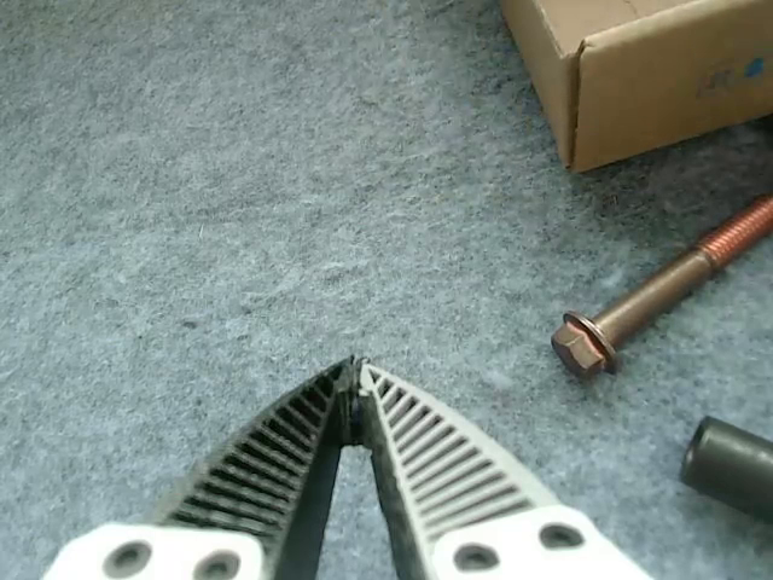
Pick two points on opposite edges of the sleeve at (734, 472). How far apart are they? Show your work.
Real size ≈ 1.7 cm
Opposite edges: (722, 501), (752, 434)
Apparent size = √((752 − 722)² + (501 − 434)²) = 73 px
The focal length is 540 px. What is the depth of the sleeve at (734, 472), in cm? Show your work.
Distance = focal length × real size / apparent size = 540 × 1.7 / 73 = 12.6 cm
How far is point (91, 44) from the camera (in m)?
0.298
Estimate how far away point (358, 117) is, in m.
0.218
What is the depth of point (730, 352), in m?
0.146
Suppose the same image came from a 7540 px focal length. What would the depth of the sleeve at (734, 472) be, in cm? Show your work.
Distance = focal length × real size / apparent size = 7540 × 1.7 / 73 = 175.6 cm
